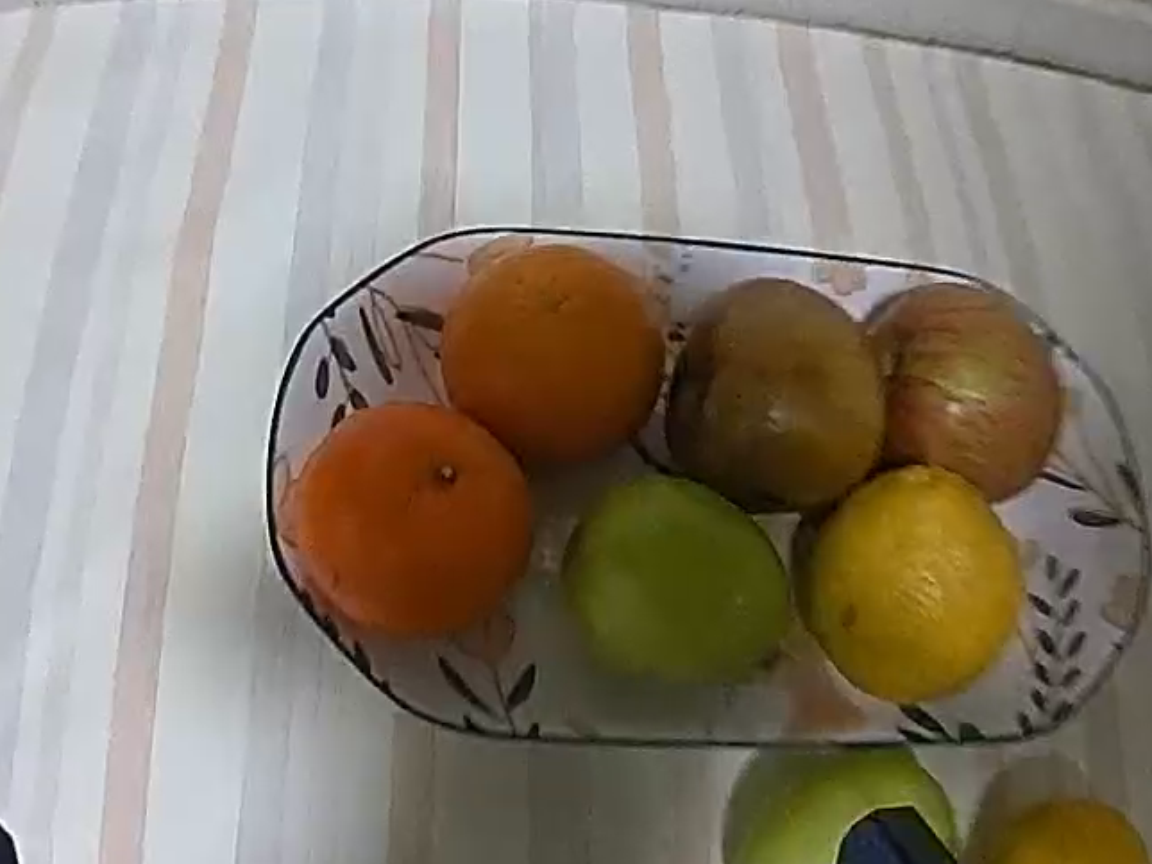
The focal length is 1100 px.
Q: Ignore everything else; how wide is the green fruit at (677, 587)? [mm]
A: About 59 mm
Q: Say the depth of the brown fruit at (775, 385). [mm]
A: About 278 mm
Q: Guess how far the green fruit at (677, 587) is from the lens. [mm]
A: About 266 mm
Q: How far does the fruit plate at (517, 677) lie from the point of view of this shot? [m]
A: About 0.300 m
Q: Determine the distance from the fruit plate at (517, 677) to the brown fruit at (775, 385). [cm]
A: About 10.6 cm
